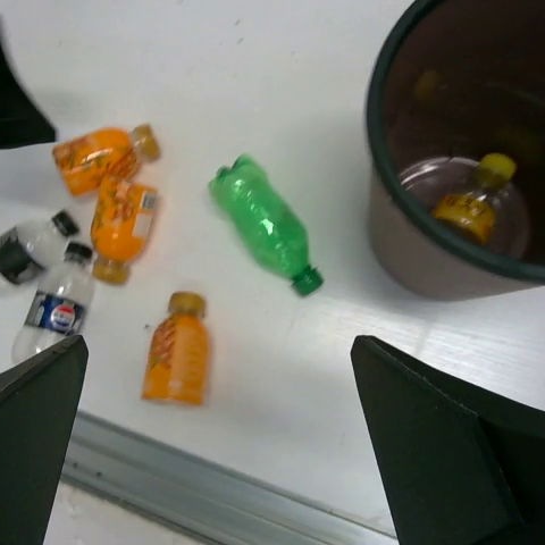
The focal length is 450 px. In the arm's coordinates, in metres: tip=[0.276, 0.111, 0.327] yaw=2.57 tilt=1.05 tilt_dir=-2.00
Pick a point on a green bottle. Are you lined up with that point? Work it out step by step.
Green bottle: at (271, 232)
Spot straight below the gripper: (300, 355)
Error right in the image ≈ -0.020 m
Error up in the image ≈ 0.123 m
Image right, in the arm's axes = (cos(yaw), sin(yaw)) = (cos(2.57), sin(2.57)) = (-0.841, 0.541)
Image up, in the arm's axes = (-sin(yaw), cos(yaw)) = (-0.541, -0.841)
Move = error right × image right + error up × image up = -0.020 × (-0.841, 0.541) + 0.123 × (-0.541, -0.841) = (-0.050, -0.114) m
Target = tip + move = (0.276, 0.111) + (-0.050, -0.114) = (0.226, -0.003) m
Length of the move = √((-0.050)² + (-0.114)²) = 0.124 m
Lined up (within 0.02 m)? 0.124 ≥ 0.02, so no
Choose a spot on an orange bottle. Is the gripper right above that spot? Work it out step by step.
Orange bottle: at (176, 375)
Spot straight below the gripper: (300, 355)
Error right in the image ≈ -0.112 m
Error up in the image ≈ -0.018 m
Image right, in the arm's axes = (cos(yaw), sin(yaw)) = (cos(2.57), sin(2.57)) = (-0.841, 0.541)
Image up, in the arm's axes = (-sin(yaw), cos(yaw)) = (-0.541, -0.841)
Move = error right × image right + error up × image up = -0.112 × (-0.841, 0.541) + (-0.018) × (-0.541, -0.841) = (0.104, -0.045) m
Target = tip + move = (0.276, 0.111) + (0.104, -0.045) = (0.380, 0.066) m
Length of the move = √(0.104² + (-0.045)²) = 0.113 m
Lined up (within 0.02 m)? 0.113 ≥ 0.02, so no
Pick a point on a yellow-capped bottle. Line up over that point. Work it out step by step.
Yellow-capped bottle: at (469, 210)
Spot straight below the gripper: (300, 355)
Error right in the image ≈ 0.158 m
Error up in the image ≈ 0.122 m
Image right, in the arm's axes = (cos(yaw), sin(yaw)) = (cos(2.57), sin(2.57)) = (-0.841, 0.541)
Image up, in the arm's axes = (-sin(yaw), cos(yaw)) = (-0.541, -0.841)
Move = error right × image right + error up × image up = 0.158 × (-0.841, 0.541) + 0.122 × (-0.541, -0.841) = (-0.199, -0.017) m
Target = tip + move = (0.276, 0.111) + (-0.199, -0.017) = (0.077, 0.094) m
Length of the move = √((-0.199)² + (-0.017)²) = 0.200 m
Lined up already (within 0.02 m)? 0.200 ≥ 0.02, so no
